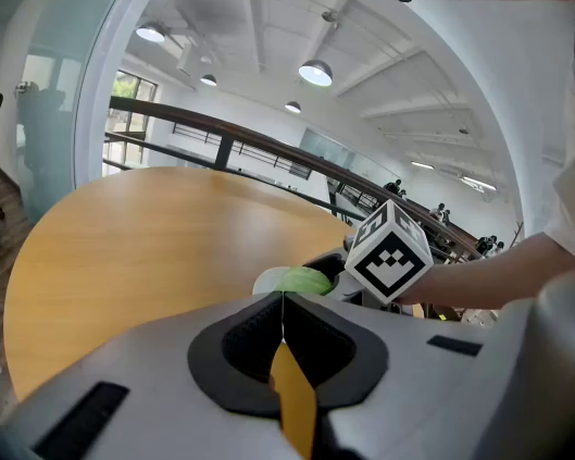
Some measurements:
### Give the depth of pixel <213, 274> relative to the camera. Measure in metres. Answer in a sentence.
From the viewpoint of this photo, pixel <213, 274> is 0.255 m away.

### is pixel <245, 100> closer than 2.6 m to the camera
No.

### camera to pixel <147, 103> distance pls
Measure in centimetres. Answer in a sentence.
From the lens, pixel <147, 103> is about 55.3 cm away.

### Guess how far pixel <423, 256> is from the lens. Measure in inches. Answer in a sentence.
Relative to the camera, pixel <423, 256> sits at a depth of 5.1 in.

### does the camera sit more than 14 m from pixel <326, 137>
No.

